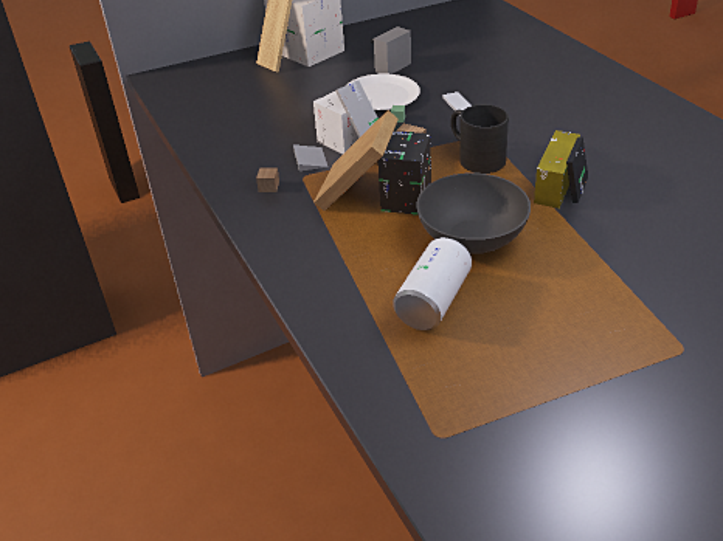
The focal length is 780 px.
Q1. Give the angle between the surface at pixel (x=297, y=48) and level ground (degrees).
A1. 90

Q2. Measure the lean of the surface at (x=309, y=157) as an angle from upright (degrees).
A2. 74

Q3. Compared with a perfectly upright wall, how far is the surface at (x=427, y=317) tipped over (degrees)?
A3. 0

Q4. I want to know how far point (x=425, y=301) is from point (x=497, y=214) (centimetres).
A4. 26.8

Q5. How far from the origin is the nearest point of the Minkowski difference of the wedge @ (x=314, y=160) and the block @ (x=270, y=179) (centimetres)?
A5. 4.2

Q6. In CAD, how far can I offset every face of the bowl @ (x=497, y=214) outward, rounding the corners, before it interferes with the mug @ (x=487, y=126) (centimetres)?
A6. 8.7

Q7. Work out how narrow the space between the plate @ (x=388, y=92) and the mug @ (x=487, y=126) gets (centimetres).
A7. 15.4

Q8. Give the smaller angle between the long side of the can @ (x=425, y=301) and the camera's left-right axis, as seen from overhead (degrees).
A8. 63

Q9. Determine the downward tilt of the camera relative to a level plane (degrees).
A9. 40

